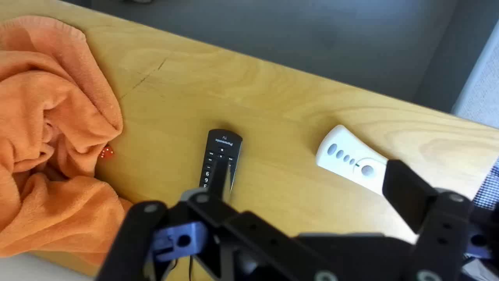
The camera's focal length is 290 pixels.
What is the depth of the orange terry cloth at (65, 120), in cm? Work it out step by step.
Actual size ≈ 34.3 cm
Edges: (65, 24), (65, 251)
Size in the image = 251 − 24 = 227 px
Depth = focal length × actual size / size in the image = 290 × 34.3 / 227 = 43.8 cm
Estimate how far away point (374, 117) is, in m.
0.38
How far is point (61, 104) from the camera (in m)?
0.42
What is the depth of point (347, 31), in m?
0.96
